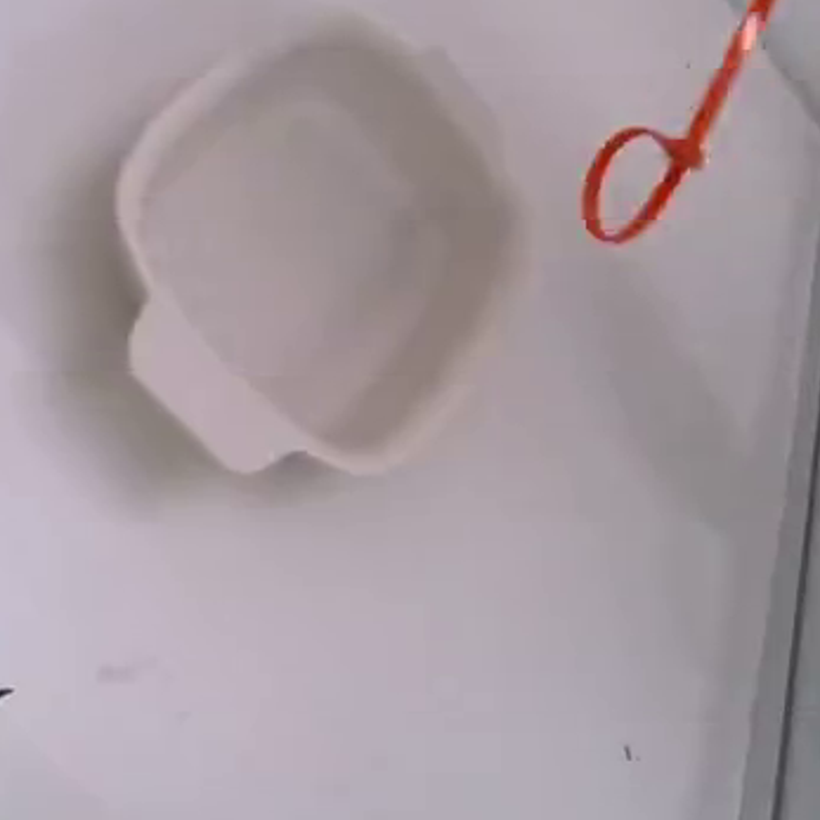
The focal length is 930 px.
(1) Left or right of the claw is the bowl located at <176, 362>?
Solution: Left.
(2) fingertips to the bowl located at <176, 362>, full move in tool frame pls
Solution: Left: 6.9 cm, down: 6.2 cm, forward: 16.6 cm.
